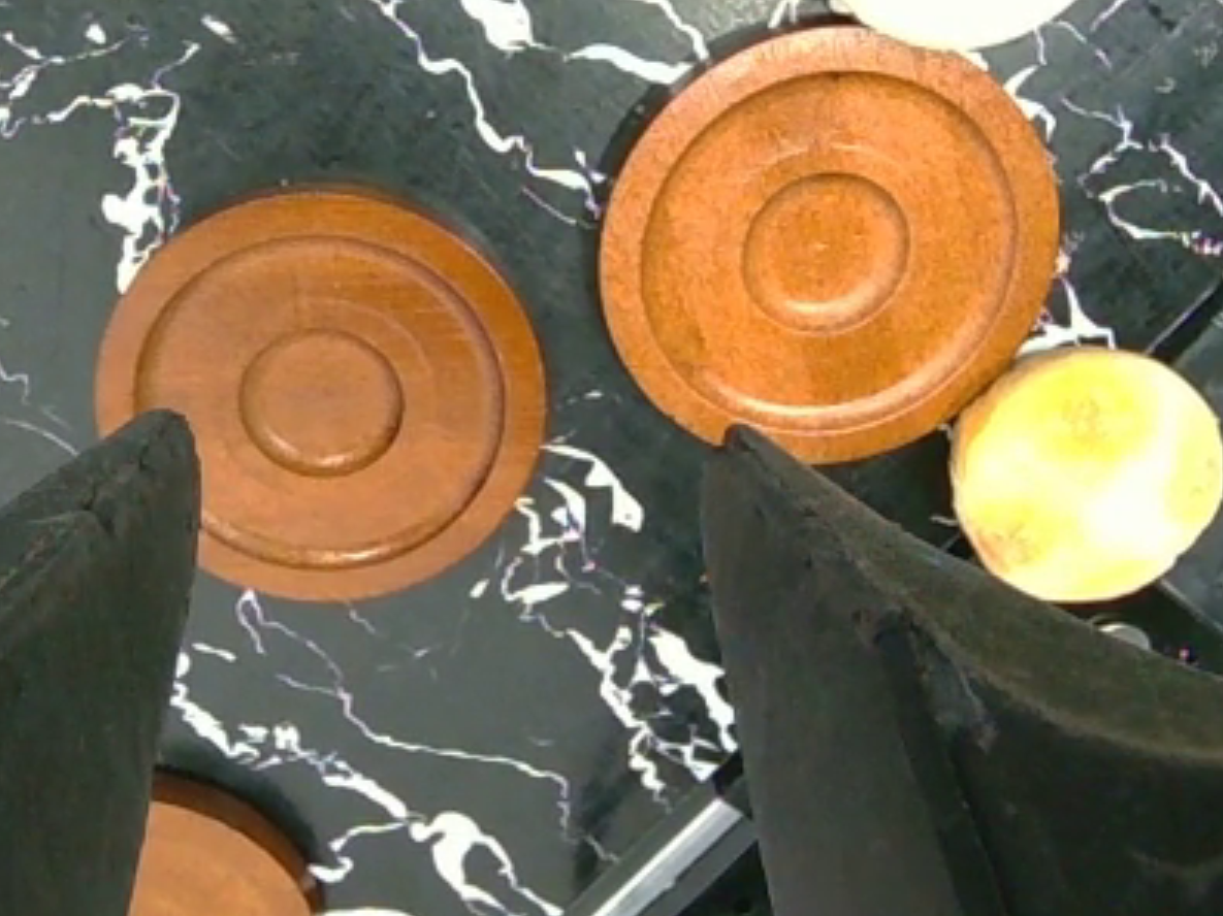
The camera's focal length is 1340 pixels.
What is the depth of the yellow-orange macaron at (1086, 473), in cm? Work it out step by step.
Physical size ≈ 6.2 cm
Edges: (997, 378), (1173, 565)
Size in pixels = √((1173 - 997)² + (565 - 378)²) = 257 px
Depth = focal length × physical size / size in pixels = 1340 × 6.2 / 257 = 32.3 cm
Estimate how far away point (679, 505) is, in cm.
35.2
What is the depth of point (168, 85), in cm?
31.1
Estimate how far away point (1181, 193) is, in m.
0.326
